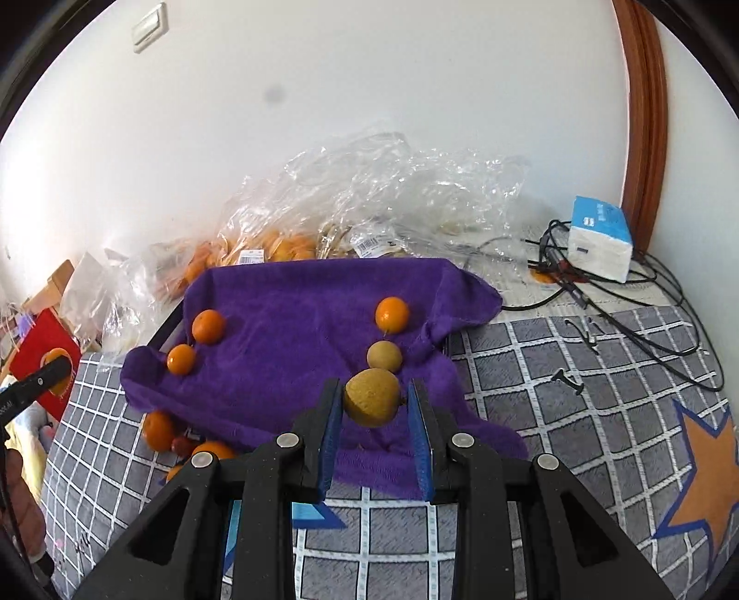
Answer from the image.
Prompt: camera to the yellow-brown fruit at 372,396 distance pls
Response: 10.5cm

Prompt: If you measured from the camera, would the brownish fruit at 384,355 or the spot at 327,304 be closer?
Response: The brownish fruit at 384,355

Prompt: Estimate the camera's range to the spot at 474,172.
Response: 27.6cm

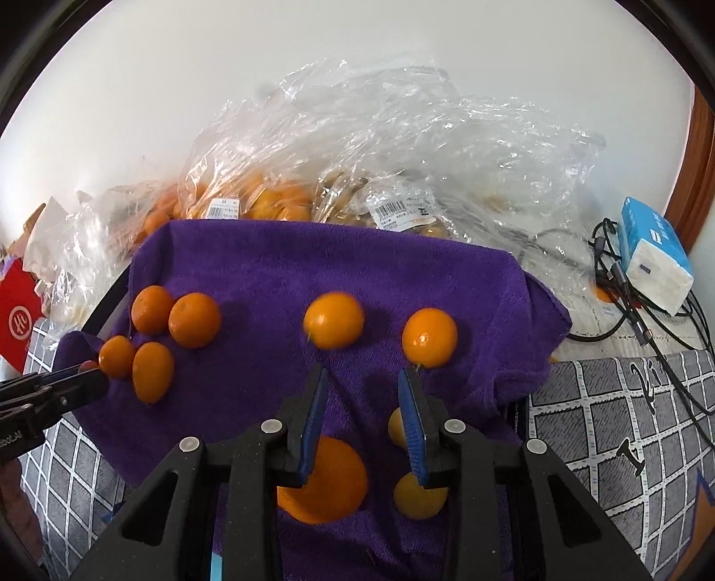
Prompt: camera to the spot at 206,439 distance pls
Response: 12.7cm

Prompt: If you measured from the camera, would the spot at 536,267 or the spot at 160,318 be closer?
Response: The spot at 160,318

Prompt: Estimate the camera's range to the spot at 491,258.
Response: 16.3cm

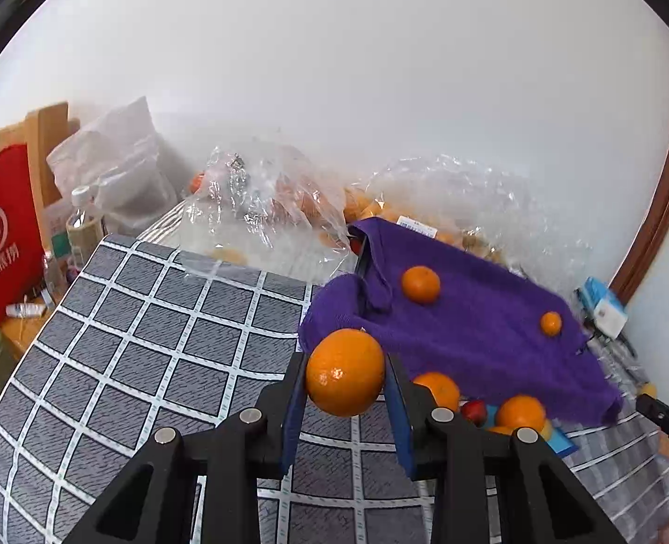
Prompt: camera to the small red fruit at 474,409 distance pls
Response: 17.2cm

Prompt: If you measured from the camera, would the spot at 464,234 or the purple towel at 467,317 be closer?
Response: The purple towel at 467,317

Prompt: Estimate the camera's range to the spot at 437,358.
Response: 18.7cm

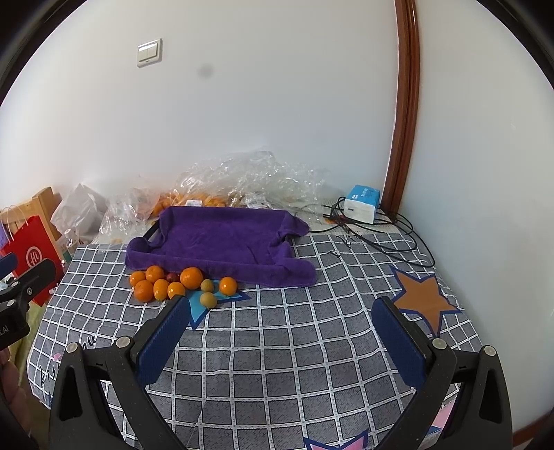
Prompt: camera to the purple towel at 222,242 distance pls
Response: 46.0cm

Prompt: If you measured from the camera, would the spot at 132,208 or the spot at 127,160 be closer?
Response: The spot at 132,208

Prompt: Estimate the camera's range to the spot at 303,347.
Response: 27.2cm

